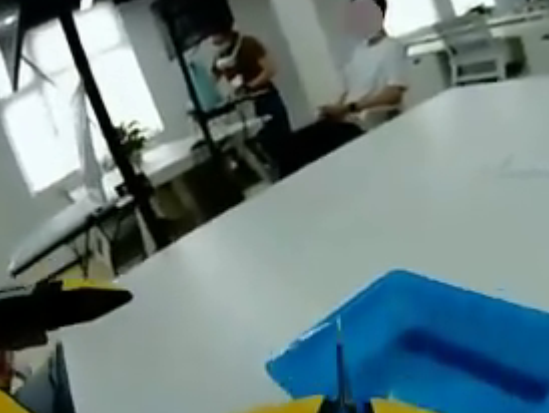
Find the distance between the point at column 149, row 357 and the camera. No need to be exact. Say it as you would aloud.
Forty-three centimetres
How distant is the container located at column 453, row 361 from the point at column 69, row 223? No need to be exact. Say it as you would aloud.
Eighty centimetres
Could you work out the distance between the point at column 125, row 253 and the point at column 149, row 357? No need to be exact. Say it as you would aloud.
Two hundred centimetres
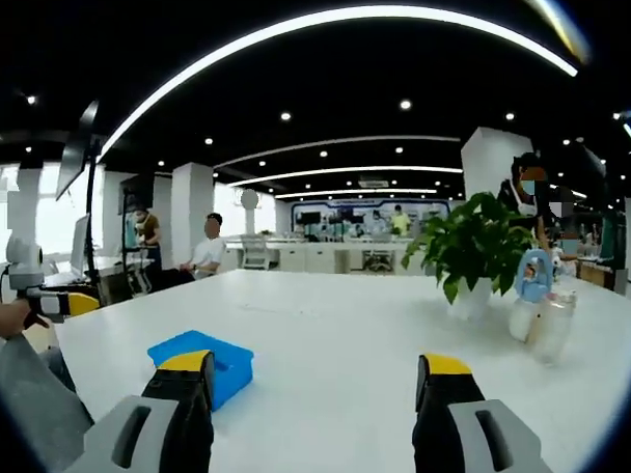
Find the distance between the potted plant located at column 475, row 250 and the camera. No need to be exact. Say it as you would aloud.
Forty centimetres
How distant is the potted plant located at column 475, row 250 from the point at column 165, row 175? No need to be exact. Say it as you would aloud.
Five hundred forty-six centimetres
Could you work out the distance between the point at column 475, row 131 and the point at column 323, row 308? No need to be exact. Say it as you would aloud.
Three hundred eleven centimetres
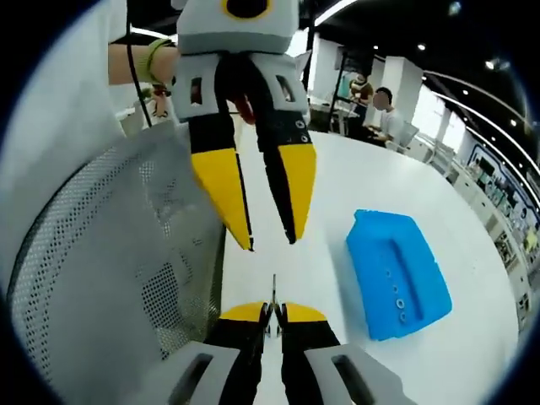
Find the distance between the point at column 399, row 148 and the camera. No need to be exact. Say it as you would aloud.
One hundred sixty-one centimetres
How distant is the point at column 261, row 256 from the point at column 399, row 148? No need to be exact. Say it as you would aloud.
Two hundred twenty-two centimetres
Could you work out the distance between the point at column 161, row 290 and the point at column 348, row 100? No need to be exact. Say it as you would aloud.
Two hundred two centimetres
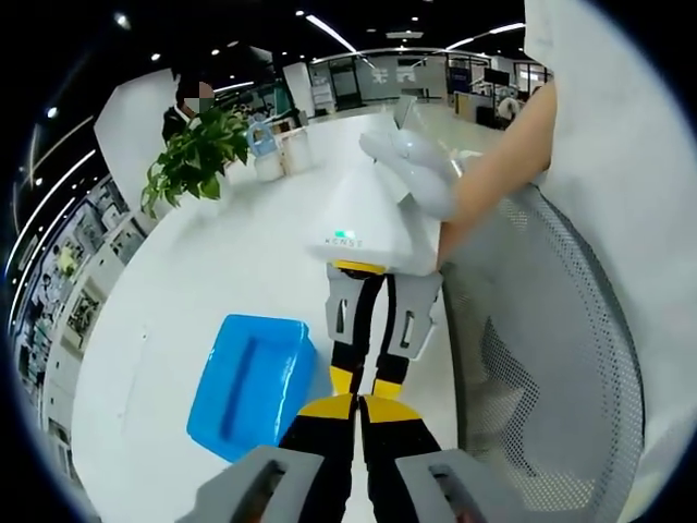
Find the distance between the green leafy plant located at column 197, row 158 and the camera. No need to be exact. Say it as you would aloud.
Thirty-nine centimetres
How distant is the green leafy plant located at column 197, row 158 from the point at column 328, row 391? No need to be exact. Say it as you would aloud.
Fifty-eight centimetres
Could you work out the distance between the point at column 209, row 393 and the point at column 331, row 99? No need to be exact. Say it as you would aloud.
Five hundred sixty-two centimetres
